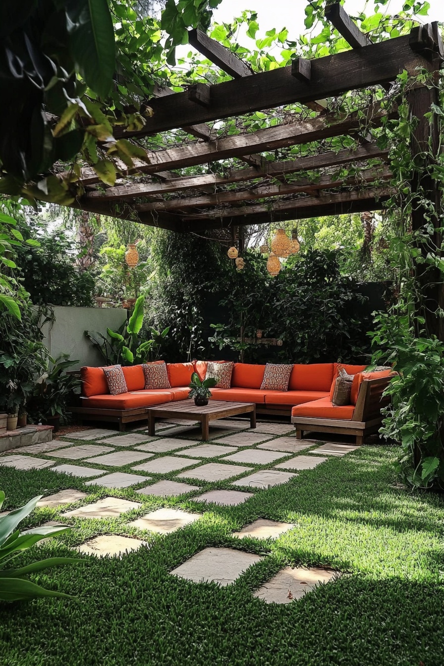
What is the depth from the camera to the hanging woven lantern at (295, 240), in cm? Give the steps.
Edges: (295, 228), (295, 253)
Physical size across the line of sight ≈ 37.3 cm
Size in pixels = 253 - 228 = 25 px
Focal length ≈ 540 px
Distance from the camera = focal length * physical size / size in pixels = 540 * 37.3 / 25 = 805.7 cm
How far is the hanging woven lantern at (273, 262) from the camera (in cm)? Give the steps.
Edges: (273, 252), (273, 276)
Physical size across the line of sight ≈ 38.2 cm
Size in pixels = 276 - 252 = 24 px
Distance from the camera = focal length * physical size / size in pixels = 540 * 38.2 / 24 = 859.5 cm
